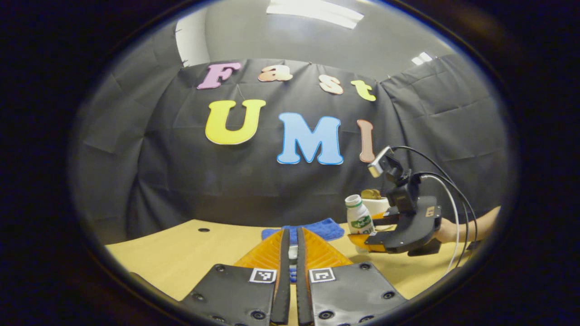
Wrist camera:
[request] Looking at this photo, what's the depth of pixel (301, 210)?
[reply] I'd estimate 718 mm.
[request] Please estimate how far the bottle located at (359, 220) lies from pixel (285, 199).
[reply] They're about 503 mm apart.
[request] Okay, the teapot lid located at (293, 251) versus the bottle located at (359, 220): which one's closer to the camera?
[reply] The teapot lid, it seems.
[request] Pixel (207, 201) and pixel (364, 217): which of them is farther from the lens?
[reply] I think pixel (207, 201).
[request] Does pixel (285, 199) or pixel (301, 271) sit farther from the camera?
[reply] pixel (285, 199)
